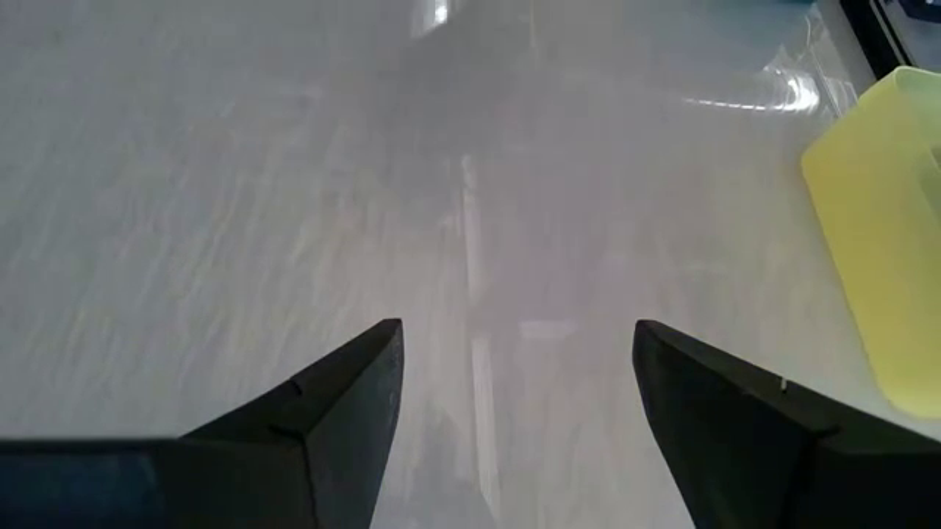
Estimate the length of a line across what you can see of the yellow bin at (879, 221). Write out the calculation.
Physical size ≈ 15.6 cm
Edge pixels: (871, 87), (871, 369)
Size in pixels = 369 - 87 = 282 px
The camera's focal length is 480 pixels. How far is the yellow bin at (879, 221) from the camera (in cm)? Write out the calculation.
Distance from the camera = focal length * physical size / size in pixels = 480 * 15.6 / 282 = 26.6 cm
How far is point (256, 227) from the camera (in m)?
0.205
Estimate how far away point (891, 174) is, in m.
0.249
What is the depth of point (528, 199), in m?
0.246
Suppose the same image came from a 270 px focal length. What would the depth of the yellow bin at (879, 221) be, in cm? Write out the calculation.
Distance from the camera = focal length * physical size / size in pixels = 270 * 15.6 / 282 = 14.9 cm
